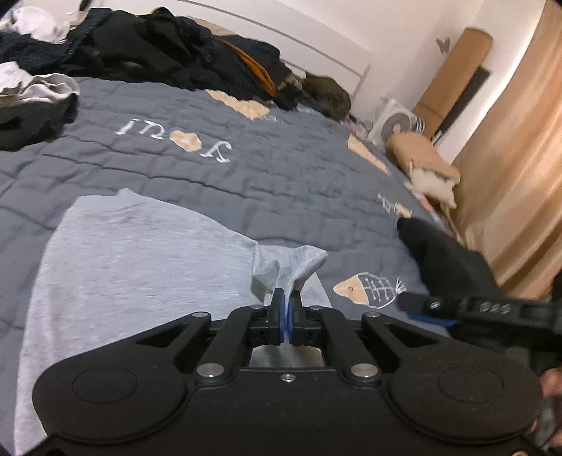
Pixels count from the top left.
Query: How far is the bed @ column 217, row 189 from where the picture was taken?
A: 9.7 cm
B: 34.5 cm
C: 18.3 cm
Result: B
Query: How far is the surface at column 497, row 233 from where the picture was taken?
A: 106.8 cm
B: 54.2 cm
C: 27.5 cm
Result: A
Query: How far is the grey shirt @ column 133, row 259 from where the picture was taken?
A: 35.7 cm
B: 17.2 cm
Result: B
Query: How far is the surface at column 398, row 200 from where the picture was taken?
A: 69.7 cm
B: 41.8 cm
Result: A
